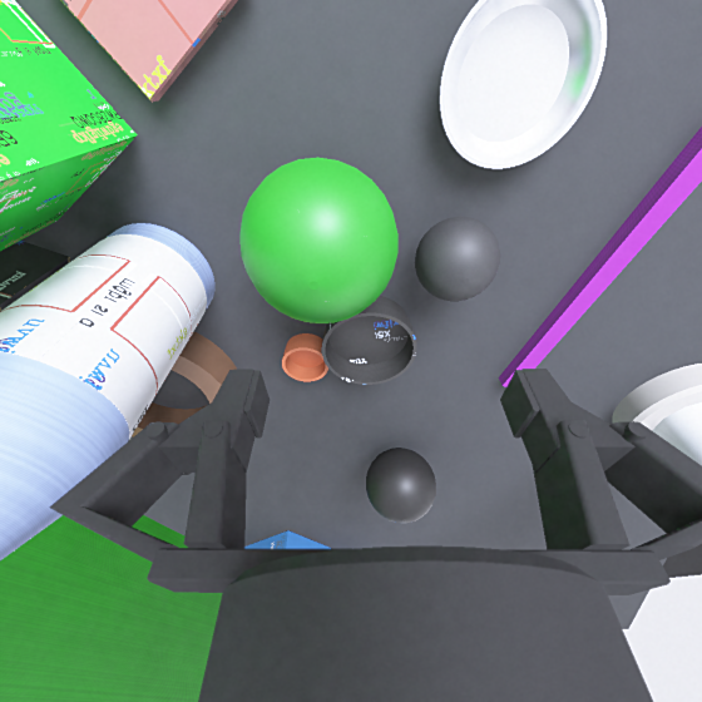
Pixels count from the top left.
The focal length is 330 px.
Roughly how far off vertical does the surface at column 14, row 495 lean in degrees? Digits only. 26
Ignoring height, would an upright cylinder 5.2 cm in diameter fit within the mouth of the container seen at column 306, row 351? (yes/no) no
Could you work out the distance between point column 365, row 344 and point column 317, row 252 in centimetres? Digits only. 11.0
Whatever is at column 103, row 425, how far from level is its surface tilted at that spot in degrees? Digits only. 90
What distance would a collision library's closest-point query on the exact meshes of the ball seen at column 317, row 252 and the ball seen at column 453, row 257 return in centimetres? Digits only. 1.4
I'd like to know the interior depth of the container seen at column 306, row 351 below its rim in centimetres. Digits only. 1.2
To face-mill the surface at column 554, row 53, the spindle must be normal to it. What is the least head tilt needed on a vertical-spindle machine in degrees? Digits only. 0
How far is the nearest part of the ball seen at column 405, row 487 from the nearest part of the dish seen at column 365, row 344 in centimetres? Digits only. 9.0
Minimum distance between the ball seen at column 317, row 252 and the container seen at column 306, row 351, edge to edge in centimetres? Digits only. 4.5
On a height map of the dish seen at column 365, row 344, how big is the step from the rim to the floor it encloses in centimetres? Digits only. 1.6
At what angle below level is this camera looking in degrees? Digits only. 49
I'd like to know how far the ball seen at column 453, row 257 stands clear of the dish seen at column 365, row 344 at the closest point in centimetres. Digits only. 2.3
